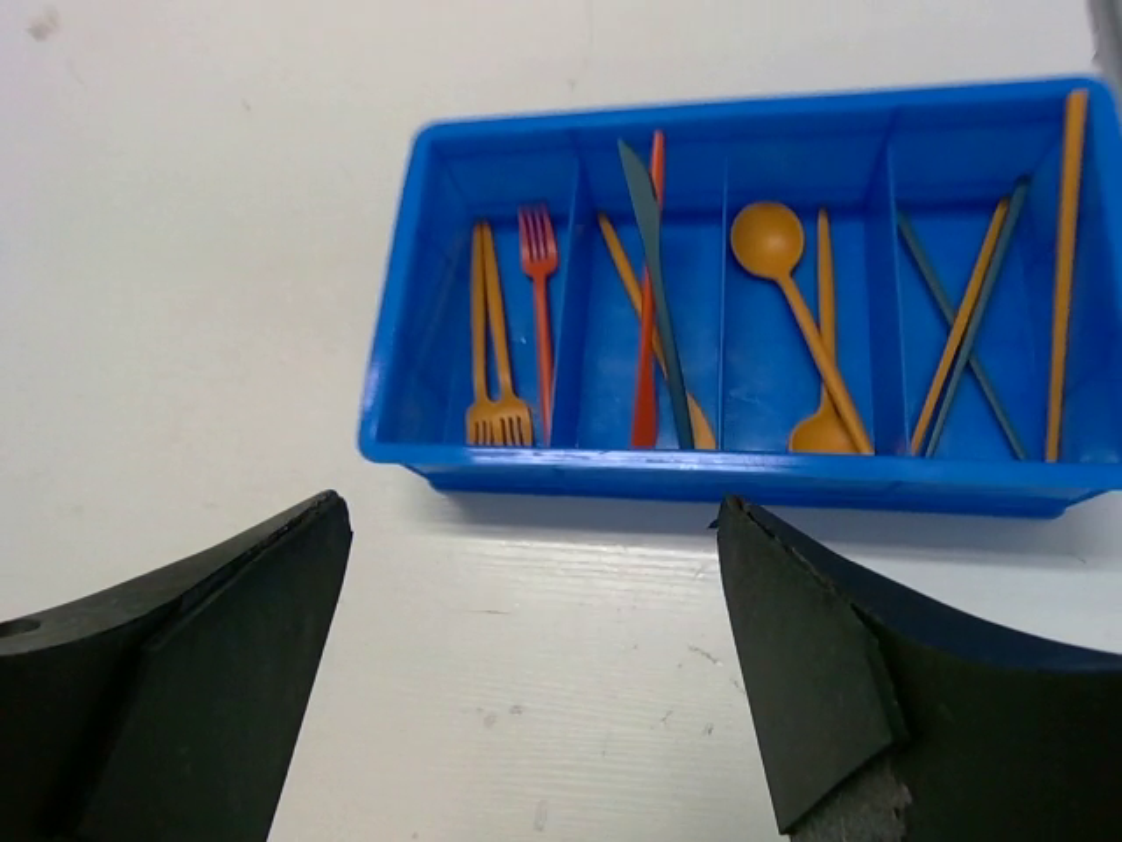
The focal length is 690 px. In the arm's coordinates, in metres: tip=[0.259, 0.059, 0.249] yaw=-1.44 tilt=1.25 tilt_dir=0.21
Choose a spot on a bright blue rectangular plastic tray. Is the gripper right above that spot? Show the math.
Bright blue rectangular plastic tray: at (937, 153)
Where the gripper would land: (643, 613)
Offset right in the image ≈ 0.168 m
Offset up in the image ≈ 0.227 m
Image right, in the arm's axes = (cos(yaw), sin(yaw)) = (cos(-1.44), sin(-1.44)) = (0.130, -0.991)
Image up, in the arm's axes = (-sin(yaw), cos(yaw)) = (0.991, 0.130)
Move = offset right * image right + offset up * image up = 0.168 * (0.130, -0.991) + 0.227 * (0.991, 0.130) = (0.247, -0.137) m
New position = tip + move = (0.259, 0.059) + (0.247, -0.137) = (0.506, -0.078) m
Distance to move = sqrt(0.247^2 + (-0.137)^2) = 0.282 m
Lined up (within 0.02 m)? 0.282 >= 0.02, so no
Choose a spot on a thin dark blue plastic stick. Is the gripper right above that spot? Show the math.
Thin dark blue plastic stick: at (640, 188)
Where the gripper would land: (643, 613)
Offset right in the image ≈ 0.014 m
Offset up in the image ≈ 0.207 m
Image right, in the arm's axes = (cos(yaw), sin(yaw)) = (cos(-1.44), sin(-1.44)) = (0.130, -0.991)
Image up, in the arm's axes = (-sin(yaw), cos(yaw)) = (0.991, 0.130)
Move = offset right * image right + offset up * image up = 0.014 * (0.130, -0.991) + 0.207 * (0.991, 0.130) = (0.207, 0.013) m
New position = tip + move = (0.259, 0.059) + (0.207, 0.013) = (0.466, 0.072) m
Distance to move = sqrt(0.207^2 + 0.013^2) = 0.207 m
Lined up (within 0.02 m)? 0.207 >= 0.02, so no
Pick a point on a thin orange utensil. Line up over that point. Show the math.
Thin orange utensil: at (1077, 100)
Where the gripper would land: (643, 613)
Offset right in the image ≈ 0.216 m
Offset up in the image ≈ 0.219 m
Image right, in the arm's axes = (cos(yaw), sin(yaw)) = (cos(-1.44), sin(-1.44)) = (0.130, -0.991)
Image up, in the arm's axes = (-sin(yaw), cos(yaw)) = (0.991, 0.130)
Move = offset right * image right + offset up * image up = 0.216 * (0.130, -0.991) + 0.219 * (0.991, 0.130) = (0.245, -0.186) m
New position = tip + move = (0.259, 0.059) + (0.245, -0.186) = (0.504, -0.127) m
Distance to move = sqrt(0.245^2 + (-0.186)^2) = 0.308 m
Lined up before moving (within 0.02 m)? 0.308 >= 0.02, so no
